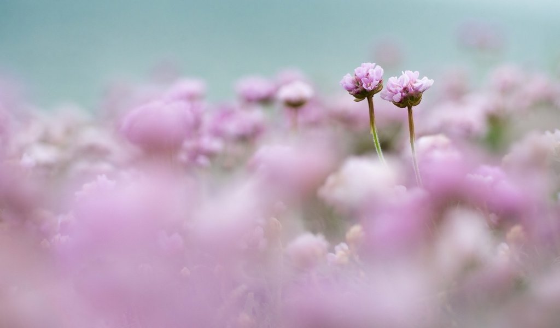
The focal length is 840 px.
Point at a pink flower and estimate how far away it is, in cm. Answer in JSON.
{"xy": [160, 124], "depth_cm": 22.7}
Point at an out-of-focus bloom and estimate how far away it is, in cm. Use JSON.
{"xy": [293, 168], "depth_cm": 22.4}
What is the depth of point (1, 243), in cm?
21.0
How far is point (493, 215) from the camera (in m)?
0.210
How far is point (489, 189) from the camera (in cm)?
20.5
